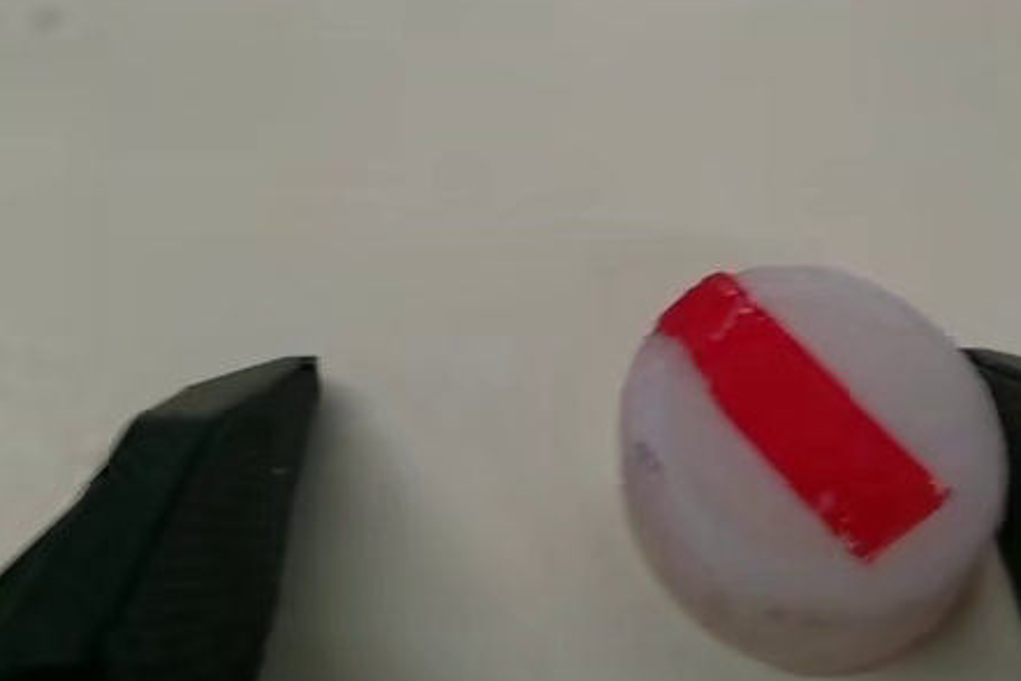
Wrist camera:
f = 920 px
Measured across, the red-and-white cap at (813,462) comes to 1.4 inches.
